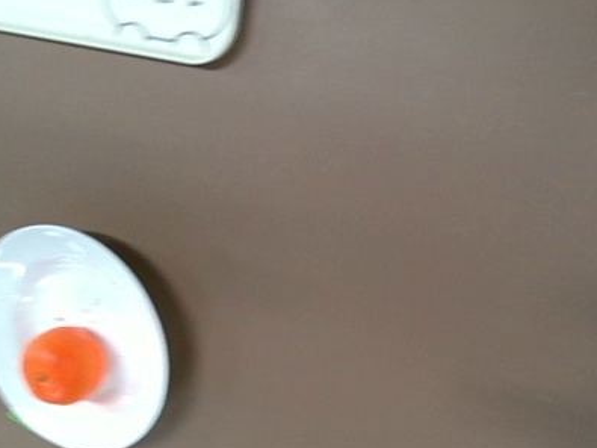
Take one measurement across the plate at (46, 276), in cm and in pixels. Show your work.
Physical size ≈ 22.2 cm
Edges: (15, 230), (123, 446)
Size in pixels = sqrt((123 - 15)^2 + (446 - 230)^2) = 241 px
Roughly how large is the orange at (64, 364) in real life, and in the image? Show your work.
Physical size ≈ 6.9 cm
Edges: (53, 329), (77, 400)
Size in pixels = sqrt((77 - 53)^2 + (400 - 329)^2) = 75 px
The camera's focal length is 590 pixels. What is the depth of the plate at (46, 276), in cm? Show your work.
Depth = focal length * physical size / size in pixels = 590 * 22.2 / 241 = 54.3 cm
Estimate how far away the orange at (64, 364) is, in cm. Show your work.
Depth = focal length * physical size / size in pixels = 590 * 6.9 / 75 = 54.3 cm
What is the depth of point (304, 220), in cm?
46.3
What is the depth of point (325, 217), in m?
0.456
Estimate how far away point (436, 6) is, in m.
0.391
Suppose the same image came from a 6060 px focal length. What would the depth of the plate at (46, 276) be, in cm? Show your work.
Depth = focal length * physical size / size in pixels = 6060 * 22.2 / 241 = 558.2 cm
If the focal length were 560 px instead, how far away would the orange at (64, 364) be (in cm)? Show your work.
Depth = focal length * physical size / size in pixels = 560 * 6.9 / 75 = 51.5 cm
